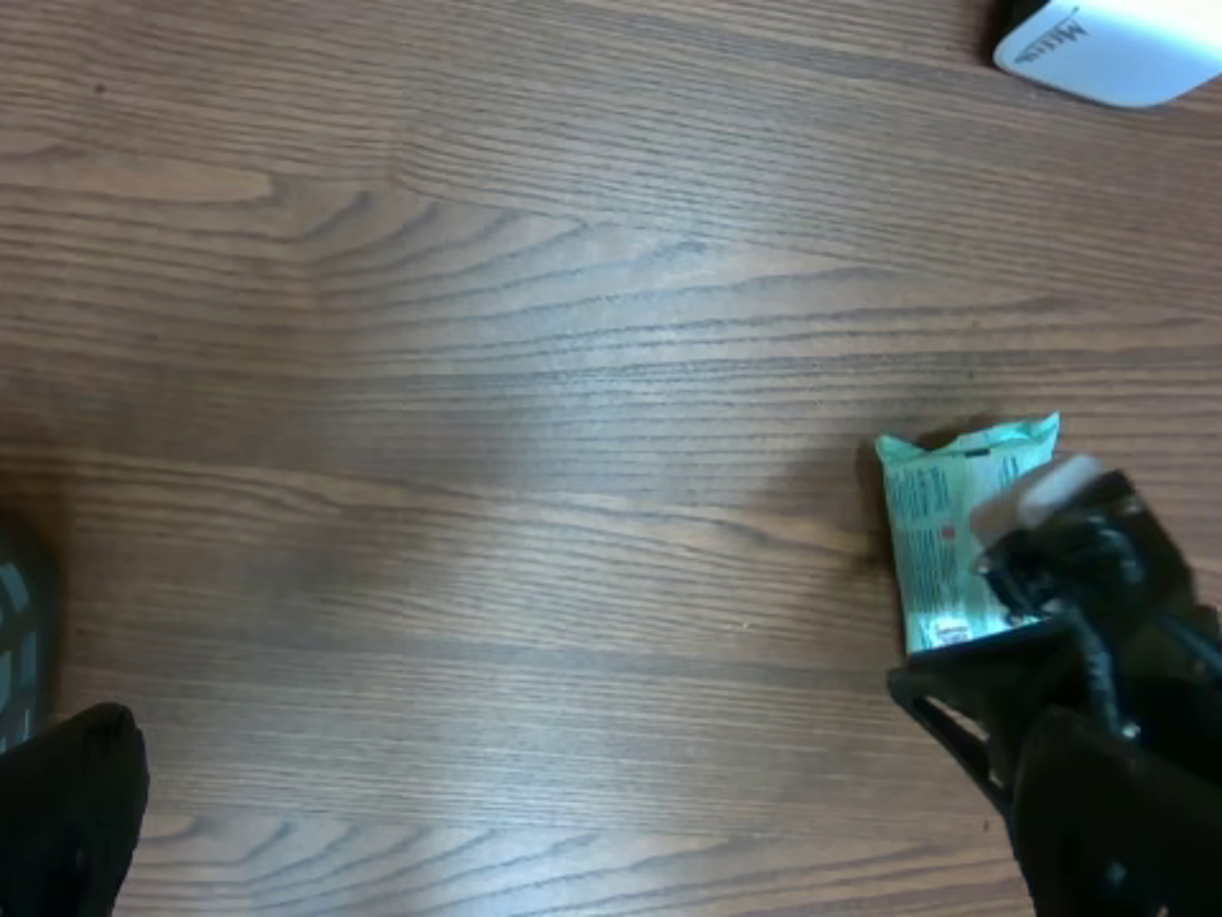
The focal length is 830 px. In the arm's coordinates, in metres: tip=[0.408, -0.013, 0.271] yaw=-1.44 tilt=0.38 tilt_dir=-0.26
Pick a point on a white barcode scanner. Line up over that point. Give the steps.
White barcode scanner: pixel (1129, 52)
Spot straight below the gripper: (472, 470)
Error right in the picture ≈ 0.269 m
Error up in the picture ≈ 0.179 m
Picture right, in the arm's axes = (cos(yaw), sin(yaw)) = (cos(-1.44), sin(-1.44)) = (0.130, -0.991)
Picture up, in the arm's axes = (-sin(yaw), cos(yaw)) = (0.991, 0.130)
Move = error right × picture right + error up × picture up = 0.269 × (0.130, -0.991) + 0.179 × (0.991, 0.130) = (0.212, -0.243) m
New position = tip + move = (0.408, -0.013) + (0.212, -0.243) = (0.620, -0.256) m
Distance to move = √(0.212² + (-0.243)²) = 0.322 m
Lined up before the move (within 0.02 m)? 0.322 ≥ 0.02, so no
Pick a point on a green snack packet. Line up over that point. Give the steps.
Green snack packet: pixel (948, 480)
Spot straight below the gripper: (472, 470)
Error right in the picture ≈ 0.215 m
Error up in the picture ≈ -0.003 m
Picture right, in the arm's axes = (cos(yaw), sin(yaw)) = (cos(-1.44), sin(-1.44)) = (0.130, -0.991)
Picture up, in the arm's axes = (-sin(yaw), cos(yaw)) = (0.991, 0.130)
Move = error right × picture right + error up × picture up = 0.215 × (0.130, -0.991) + (-0.003) × (0.991, 0.130) = (0.025, -0.213) m
New position = tip + move = (0.408, -0.013) + (0.025, -0.213) = (0.433, -0.226) m
Distance to move = √(0.025² + (-0.213)²) = 0.214 m
Lined up before the move (within 0.02 m)? 0.214 ≥ 0.02, so no
